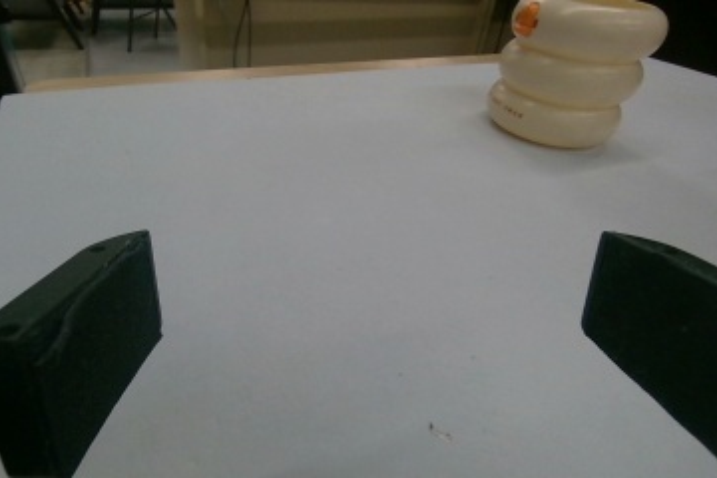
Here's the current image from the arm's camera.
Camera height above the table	13.2 centimetres.
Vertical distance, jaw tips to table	6.0 centimetres.
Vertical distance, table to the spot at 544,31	7.9 centimetres.
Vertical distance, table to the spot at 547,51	6.7 centimetres.
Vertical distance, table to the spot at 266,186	0.0 centimetres.
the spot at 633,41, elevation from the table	8.1 centimetres.
